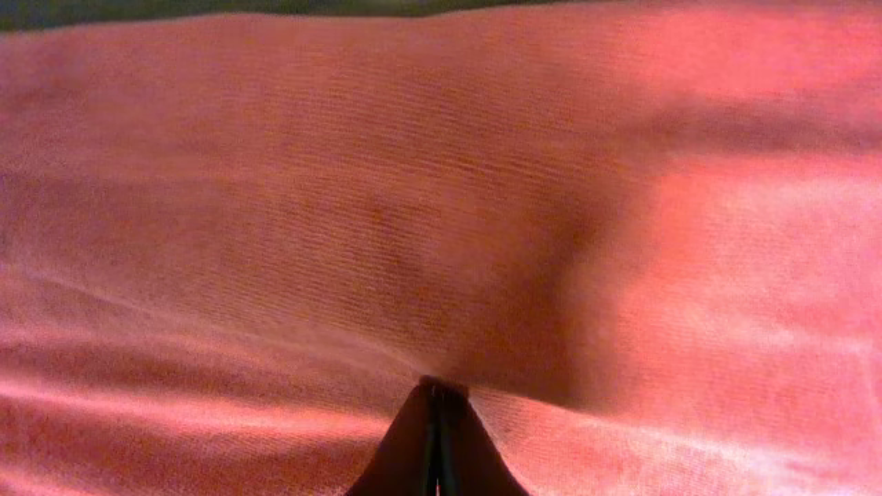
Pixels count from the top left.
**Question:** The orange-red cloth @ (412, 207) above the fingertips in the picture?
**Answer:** yes

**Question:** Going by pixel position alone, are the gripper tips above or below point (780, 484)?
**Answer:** above

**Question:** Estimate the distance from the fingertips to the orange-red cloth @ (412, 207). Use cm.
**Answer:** around 4.3 cm

